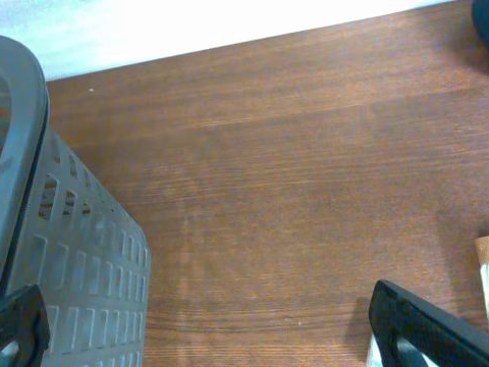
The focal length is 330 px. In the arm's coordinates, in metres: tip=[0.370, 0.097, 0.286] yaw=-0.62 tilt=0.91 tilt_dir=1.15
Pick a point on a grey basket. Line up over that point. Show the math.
Grey basket: at (3, 219)
Going straight down, the gripper lands at: (274, 326)
Gap right in the image ≈ -0.093 m
Gap up in the image ≈ 0.036 m
Image right, in the arm's axes = (cos(yaw), sin(yaw)) = (cos(-0.62), sin(-0.62)) = (0.814, -0.581)
Image up, in the arm's axes = (-sin(yaw), cos(yaw)) = (0.581, 0.814)
Move = gap right * image right + gap up * image up = -0.093 * (0.814, -0.581) + 0.036 * (0.581, 0.814) = (-0.055, 0.083) m
New position = tip + move = (0.370, 0.097) + (-0.055, 0.083) = (0.315, 0.180) m
Distance to move = sqrt((-0.055)^2 + 0.083^2) = 0.100 m
Lined up already (within 0.02 m)? 0.100 >= 0.02, so no
